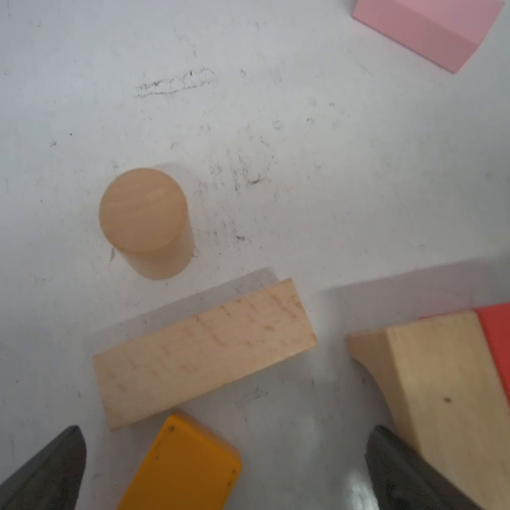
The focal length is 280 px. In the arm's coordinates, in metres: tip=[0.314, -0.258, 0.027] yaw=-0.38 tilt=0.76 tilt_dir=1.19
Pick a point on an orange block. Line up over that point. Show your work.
Orange block: pixel (189, 470)
Where the gripper would land: (217, 444)
Error right in the image ≈ -0.009 m
Error up in the image ≈ -0.006 m
Image right, in the arm's axes = (cos(yaw), sin(yaw)) = (cos(-0.38), sin(-0.38)) = (0.929, -0.371)
Image up, in the arm's axes = (-sin(yaw), cos(yaw)) = (0.371, 0.929)
Move = error right × image right + error up × image up = -0.009 × (0.929, -0.371) + (-0.006) × (0.371, 0.929) = (-0.011, -0.002) m
Target = tip + move = (0.314, -0.258) + (-0.011, -0.002) = (0.303, -0.260) m
Length of the move = √((-0.011)² + (-0.002)²) = 0.011 m
Lined up before moving (within 0.02 m)? 0.011 < 0.02, so yes
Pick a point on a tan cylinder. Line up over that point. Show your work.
Tan cylinder: pixel (144, 206)
Where the gripper would land: (217, 444)
Error right in the image ≈ -0.024 m
Error up in the image ≈ 0.071 m
Image right, in the arm's axes = (cos(yaw), sin(yaw)) = (cos(-0.38), sin(-0.38)) = (0.929, -0.371)
Image up, in the arm's axes = (-sin(yaw), cos(yaw)) = (0.371, 0.929)
Move = error right × image right + error up × image up = -0.024 × (0.929, -0.371) + 0.071 × (0.371, 0.929) = (0.004, 0.075) m
Target = tip + move = (0.314, -0.258) + (0.004, 0.075) = (0.318, -0.183) m
Length of the move = √(0.004² + 0.075²) = 0.075 m
Lined up before moving (within 0.02 m)? 0.075 ≥ 0.02, so no
